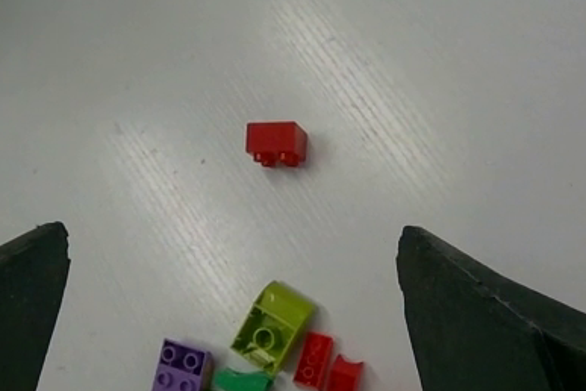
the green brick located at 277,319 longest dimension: 1.9 inches
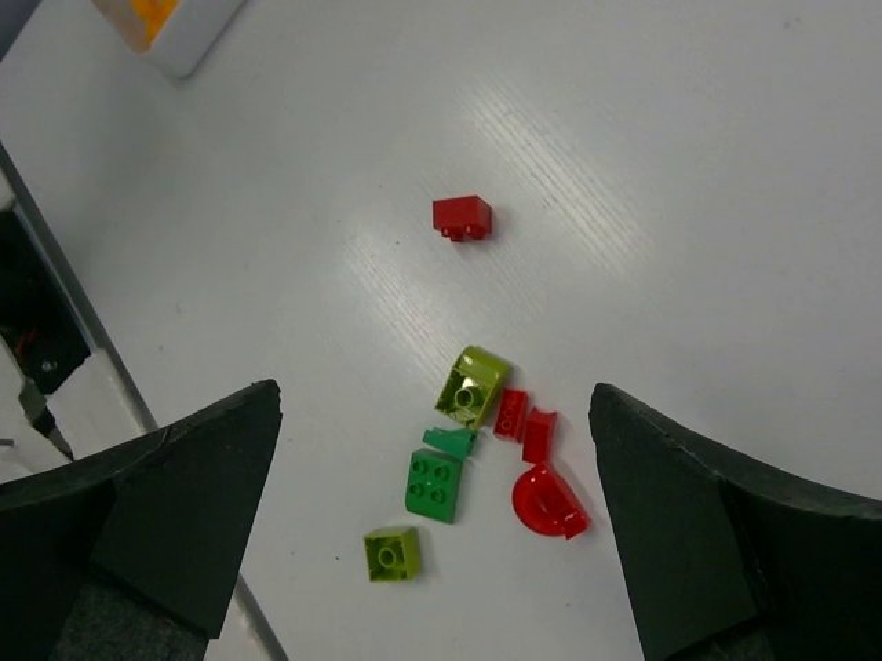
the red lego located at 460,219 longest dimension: 1.6 inches
